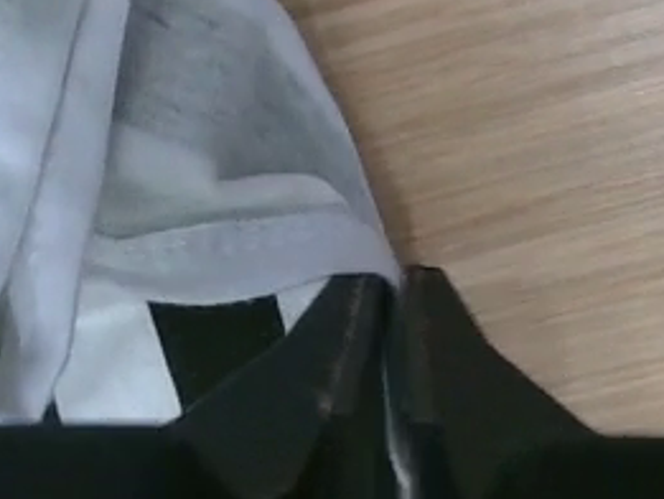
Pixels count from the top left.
Work out how far the spot at pixel (29, 202) is from the camera's viewpoint. [centimeters] Tell me briefly.
Approximately 13.3 centimeters.
what is distance between the spot at pixel (212, 77) and the spot at pixel (652, 174)
[centimeters] Answer in a sentence.
I get 7.0 centimeters.
depth of the spot at pixel (652, 174)
[centimeters] Tell me briefly.
Maybe 15.3 centimeters.
Give the depth of the spot at pixel (59, 301) relative to the camera. [centimeters] Tell me briefly.
14.1 centimeters from the camera.
How far does the spot at pixel (212, 77) lie from the point of view of this shot? [centimeters] Answer in a sentence.
It's about 13.6 centimeters away.
